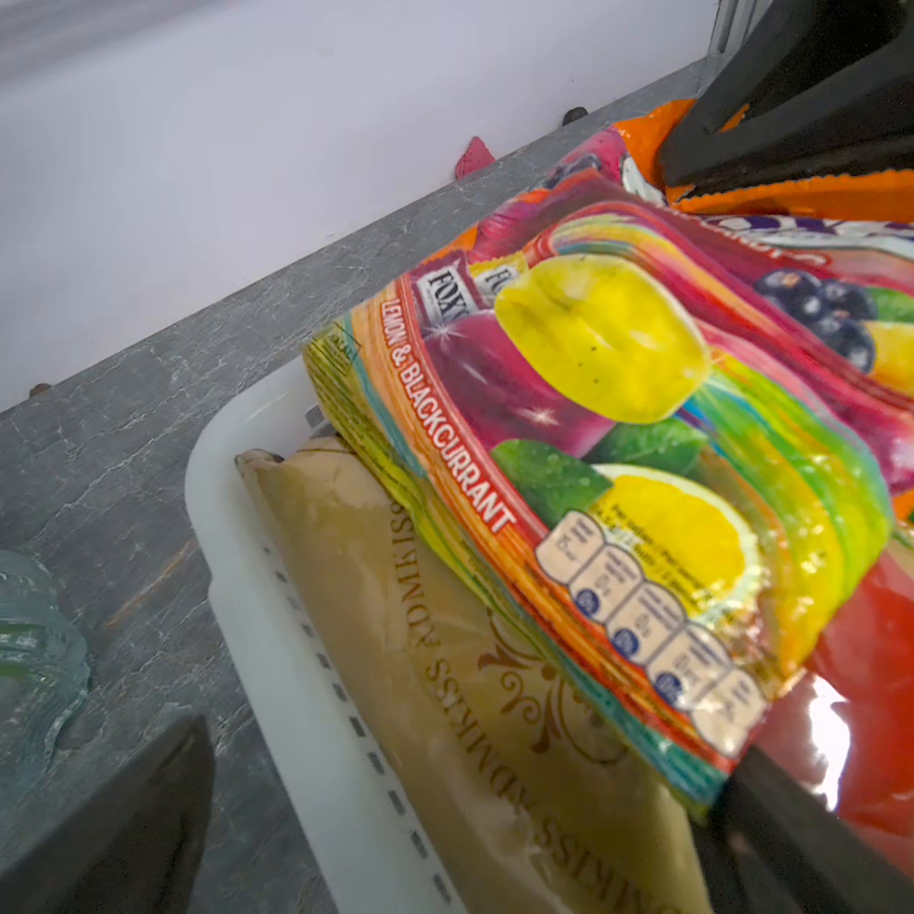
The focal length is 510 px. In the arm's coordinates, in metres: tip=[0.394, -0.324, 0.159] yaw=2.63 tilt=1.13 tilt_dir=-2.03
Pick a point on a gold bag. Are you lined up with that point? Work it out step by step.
Gold bag: at (453, 673)
Spot straight below the gripper: (454, 764)
Error right in the image ~ 0.001 m
Error up in the image ~ 0.017 m
Image right, in the arm's axes = (cos(yaw), sin(yaw)) = (cos(2.63), sin(2.63)) = (-0.872, 0.490)
Image up, in the arm's axes = (-sin(yaw), cos(yaw)) = (-0.490, -0.872)
Move = error right * image right + error up * image up = 0.001 * (-0.872, 0.490) + 0.017 * (-0.490, -0.872) = (-0.009, -0.014) m
Goal = tip + move = (0.394, -0.324) + (-0.009, -0.014) = (0.385, -0.338) m
Distance to move = sqrt((-0.009)**2 + (-0.014)**2) = 0.017 m
Lined up (within 0.02 m)? 0.017 < 0.02, so yes
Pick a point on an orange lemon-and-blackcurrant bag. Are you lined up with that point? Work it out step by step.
Orange lemon-and-blackcurrant bag: at (614, 445)
Spot straight below the gripper: (454, 764)
Error right in the image ~ 0.036 m
Error up in the image ~ 0.041 m
Image right, in the arm's axes = (cos(yaw), sin(yaw)) = (cos(2.63), sin(2.63)) = (-0.872, 0.490)
Image up, in the arm's axes = (-sin(yaw), cos(yaw)) = (-0.490, -0.872)
Move = error right * image right + error up * image up = 0.036 * (-0.872, 0.490) + 0.041 * (-0.490, -0.872) = (-0.051, -0.018) m
Goal = tip + move = (0.394, -0.324) + (-0.051, -0.018) = (0.343, -0.342) m
Distance to move = sqrt((-0.051)**2 + (-0.018)**2) = 0.054 m
Lined up (within 0.02 m)? 0.054 >= 0.02, so no
